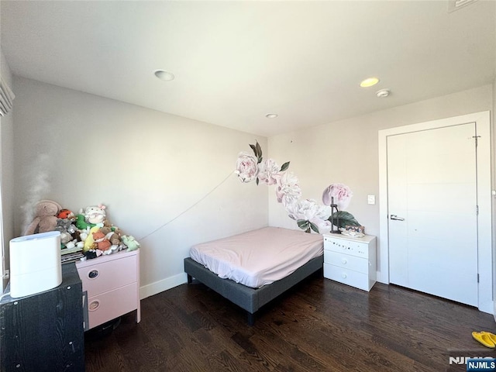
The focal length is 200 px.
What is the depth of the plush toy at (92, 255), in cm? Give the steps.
Endpoints: (84, 256), (101, 252)
Physical size ≈ 16.4 cm
Size in pixels = √((101 - 84)² + (256 - 252)²) = 17 px
Distance = focal length × physical size / size in pixels = 200 × 16.4 / 17 = 192.9 cm
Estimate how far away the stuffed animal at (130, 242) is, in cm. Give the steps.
Endpoints: (125, 234), (132, 250)
Physical size ≈ 18.8 cm
Size in pixels = √((132 - 125)² + (250 - 234)²) = 17 px
Distance = focal length × physical size / size in pixels = 200 × 18.8 / 17 = 221.2 cm
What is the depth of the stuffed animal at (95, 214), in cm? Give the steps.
Endpoints: (84, 214), (106, 214)
Physical size ≈ 23.0 cm
Size in pixels = 106 - 84 = 22 px
Distance = focal length × physical size / size in pixels = 200 × 23.0 / 22 = 209.1 cm
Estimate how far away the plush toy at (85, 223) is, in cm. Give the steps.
Endpoints: (75, 224), (95, 224)
Physical size ≈ 20.3 cm
Size in pixels = 95 - 75 = 20 px
Distance = focal length × physical size / size in pixels = 200 × 20.3 / 20 = 203.0 cm
